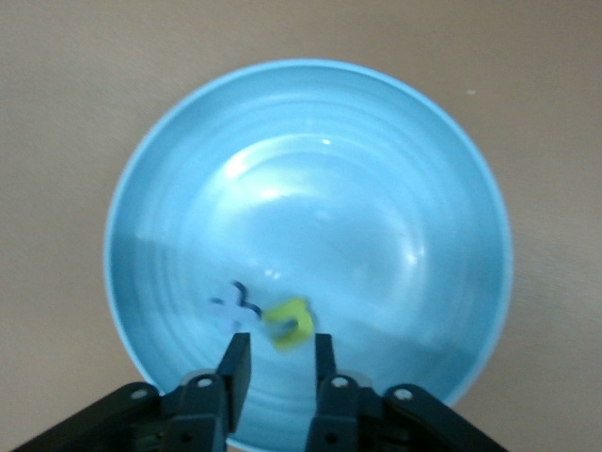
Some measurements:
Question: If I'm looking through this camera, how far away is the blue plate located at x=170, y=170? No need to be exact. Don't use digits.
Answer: Nineteen centimetres

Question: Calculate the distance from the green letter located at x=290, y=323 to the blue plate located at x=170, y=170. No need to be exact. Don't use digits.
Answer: Ten centimetres

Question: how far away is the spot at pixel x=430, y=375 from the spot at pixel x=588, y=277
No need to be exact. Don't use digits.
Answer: Eleven centimetres

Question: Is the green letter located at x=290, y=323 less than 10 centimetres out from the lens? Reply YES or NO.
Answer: NO

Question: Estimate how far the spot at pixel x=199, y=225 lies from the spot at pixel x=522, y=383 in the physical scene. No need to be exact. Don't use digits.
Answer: Twenty centimetres

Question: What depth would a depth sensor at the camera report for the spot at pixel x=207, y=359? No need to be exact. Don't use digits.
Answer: Twenty centimetres

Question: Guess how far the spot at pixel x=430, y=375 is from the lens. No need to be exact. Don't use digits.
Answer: Nineteen centimetres

